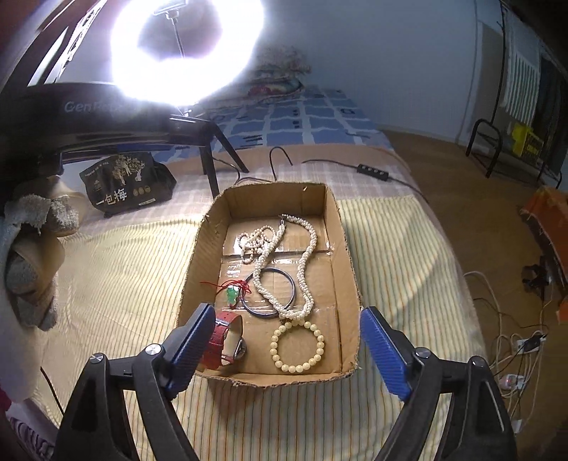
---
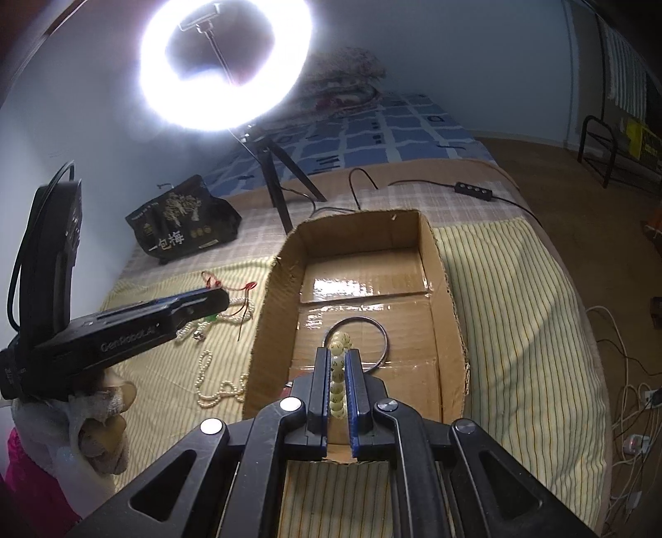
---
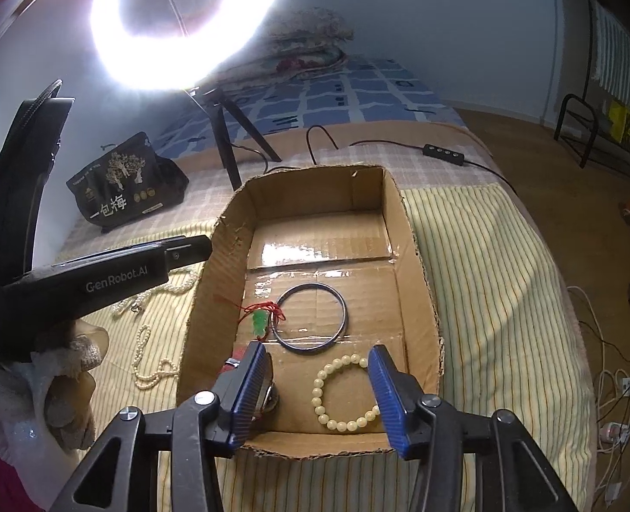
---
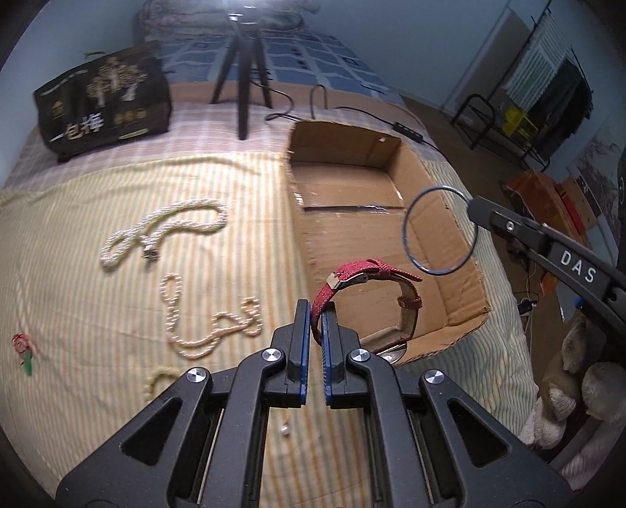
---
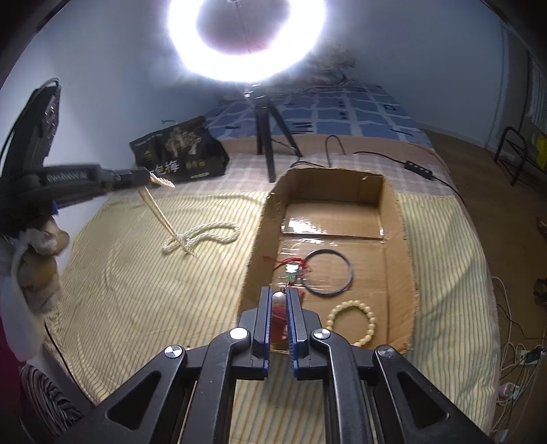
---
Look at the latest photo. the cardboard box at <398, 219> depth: 23.7 cm
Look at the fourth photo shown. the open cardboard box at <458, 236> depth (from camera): 23.5 cm
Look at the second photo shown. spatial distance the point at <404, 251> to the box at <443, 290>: 11.5 cm
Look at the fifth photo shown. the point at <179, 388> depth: 4.9 cm
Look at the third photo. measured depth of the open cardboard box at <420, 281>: 18.4 cm
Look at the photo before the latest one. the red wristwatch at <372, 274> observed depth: 11.4 cm
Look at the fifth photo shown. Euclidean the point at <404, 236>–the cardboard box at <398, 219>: 3.1 cm
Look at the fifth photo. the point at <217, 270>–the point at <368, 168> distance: 36.1 cm
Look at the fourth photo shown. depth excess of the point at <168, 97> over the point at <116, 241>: 7.1 cm
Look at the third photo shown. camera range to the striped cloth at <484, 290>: 22.3 cm
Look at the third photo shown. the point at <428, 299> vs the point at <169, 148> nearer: The point at <428, 299>
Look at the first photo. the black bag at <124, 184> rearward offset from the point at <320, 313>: 14.0 cm
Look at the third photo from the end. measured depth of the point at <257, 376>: 9.5 cm
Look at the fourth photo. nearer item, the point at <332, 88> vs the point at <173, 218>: The point at <173, 218>
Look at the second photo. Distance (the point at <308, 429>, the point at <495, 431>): 20.9 cm
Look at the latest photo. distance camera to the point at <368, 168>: 40.4 cm
